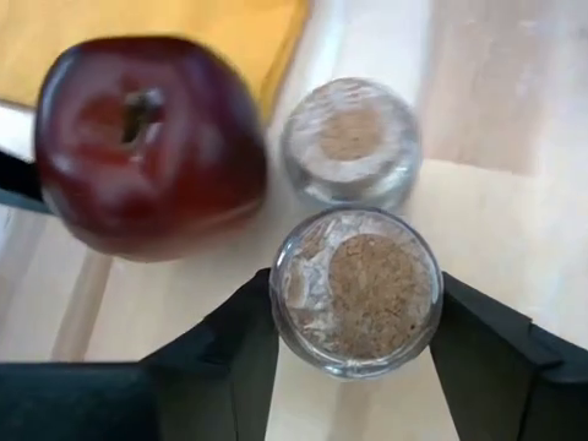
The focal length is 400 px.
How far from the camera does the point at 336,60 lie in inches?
6.95

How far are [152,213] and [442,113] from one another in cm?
12.2

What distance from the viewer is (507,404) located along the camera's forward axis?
0.062 meters

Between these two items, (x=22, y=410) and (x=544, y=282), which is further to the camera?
(x=544, y=282)

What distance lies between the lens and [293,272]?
3.20 inches

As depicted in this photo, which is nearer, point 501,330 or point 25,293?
point 501,330

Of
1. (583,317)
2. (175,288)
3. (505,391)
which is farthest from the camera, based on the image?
(175,288)

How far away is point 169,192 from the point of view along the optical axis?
10.0 centimetres

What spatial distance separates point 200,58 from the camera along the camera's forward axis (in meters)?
0.108

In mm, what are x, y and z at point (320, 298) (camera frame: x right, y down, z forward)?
(5, 15, 78)

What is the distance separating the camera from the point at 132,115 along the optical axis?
100mm

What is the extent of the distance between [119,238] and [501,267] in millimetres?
129

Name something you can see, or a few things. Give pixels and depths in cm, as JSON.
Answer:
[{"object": "red apple", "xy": [147, 145], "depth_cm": 9.8}, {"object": "cork-topped spice jar", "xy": [358, 290], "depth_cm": 7.8}]

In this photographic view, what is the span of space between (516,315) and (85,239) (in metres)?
0.110

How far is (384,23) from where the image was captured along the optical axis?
0.582 ft

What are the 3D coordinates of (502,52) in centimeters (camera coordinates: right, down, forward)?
(8.8, -7.1, 16.4)

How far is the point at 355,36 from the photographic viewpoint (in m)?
0.178

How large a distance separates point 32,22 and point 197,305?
0.556 ft
